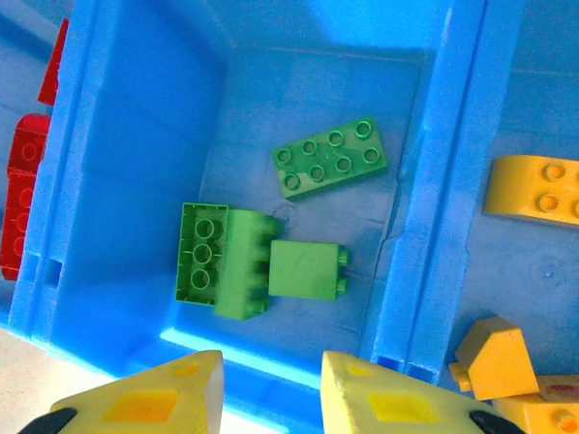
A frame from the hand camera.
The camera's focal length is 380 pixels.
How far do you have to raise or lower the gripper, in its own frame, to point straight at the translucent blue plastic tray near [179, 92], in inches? It's 1.8in up.
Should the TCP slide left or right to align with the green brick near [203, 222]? Left!
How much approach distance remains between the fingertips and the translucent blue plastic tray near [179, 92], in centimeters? The translucent blue plastic tray near [179, 92]: 16.2cm.
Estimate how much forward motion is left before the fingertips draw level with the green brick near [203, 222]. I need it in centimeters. The green brick near [203, 222] is 14.6cm ahead.
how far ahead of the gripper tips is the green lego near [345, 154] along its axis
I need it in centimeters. Around 14.9cm to go.
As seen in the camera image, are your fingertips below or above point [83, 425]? In the camera image, the fingertips are above point [83, 425].
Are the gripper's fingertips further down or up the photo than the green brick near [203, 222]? In the photo, the gripper's fingertips appear further down.
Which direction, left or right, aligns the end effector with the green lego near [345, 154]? Should be right.
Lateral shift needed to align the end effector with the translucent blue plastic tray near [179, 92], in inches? 2.1in to the left, roughly.
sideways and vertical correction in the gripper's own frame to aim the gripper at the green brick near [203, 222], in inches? The gripper should go 1.7in to the left and 1.1in down.
